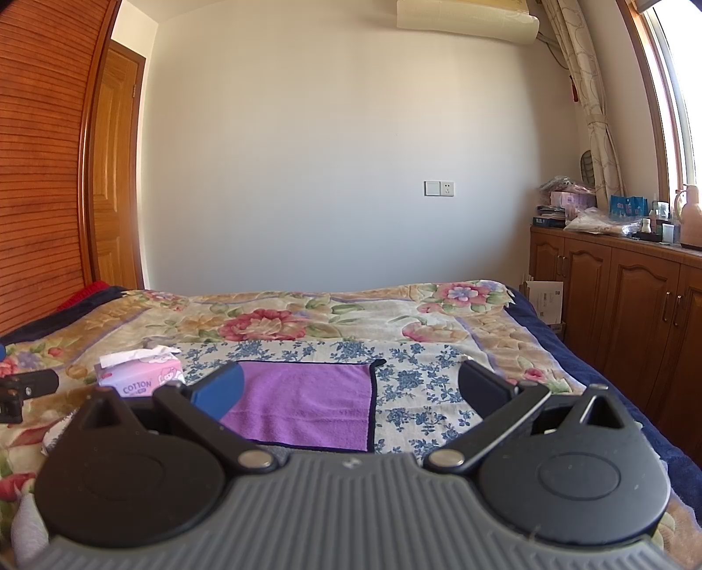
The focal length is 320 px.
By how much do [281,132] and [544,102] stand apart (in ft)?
5.466

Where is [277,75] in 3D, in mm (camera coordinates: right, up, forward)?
(-447, 1276, 1618)

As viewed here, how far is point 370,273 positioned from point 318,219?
0.427 meters

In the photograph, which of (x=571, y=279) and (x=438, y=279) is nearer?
(x=571, y=279)

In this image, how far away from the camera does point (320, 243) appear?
1.835 m

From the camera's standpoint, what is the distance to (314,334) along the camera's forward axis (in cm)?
83.0

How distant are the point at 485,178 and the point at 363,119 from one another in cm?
77.5

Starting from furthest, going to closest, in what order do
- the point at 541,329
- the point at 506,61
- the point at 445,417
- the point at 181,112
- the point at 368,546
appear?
1. the point at 181,112
2. the point at 506,61
3. the point at 541,329
4. the point at 445,417
5. the point at 368,546

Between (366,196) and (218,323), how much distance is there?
1.161 m

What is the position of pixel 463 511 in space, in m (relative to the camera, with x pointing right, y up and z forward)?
(0.018, -0.036, 0.041)

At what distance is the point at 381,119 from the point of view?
5.461 ft

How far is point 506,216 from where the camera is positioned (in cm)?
173.8

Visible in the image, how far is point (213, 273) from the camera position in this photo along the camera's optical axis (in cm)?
190.5

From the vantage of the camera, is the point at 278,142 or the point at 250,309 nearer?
the point at 250,309

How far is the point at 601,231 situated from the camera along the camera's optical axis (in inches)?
41.95

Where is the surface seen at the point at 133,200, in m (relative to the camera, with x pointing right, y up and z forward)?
(-1.439, 0.569, 1.727)

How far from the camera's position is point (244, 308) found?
3.316 feet

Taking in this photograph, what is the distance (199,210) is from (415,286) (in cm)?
144.3

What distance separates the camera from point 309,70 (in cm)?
160.9

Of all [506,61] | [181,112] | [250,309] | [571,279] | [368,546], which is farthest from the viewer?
[181,112]

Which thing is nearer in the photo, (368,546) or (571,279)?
(368,546)

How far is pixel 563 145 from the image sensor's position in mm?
1602

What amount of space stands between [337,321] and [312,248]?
996 millimetres
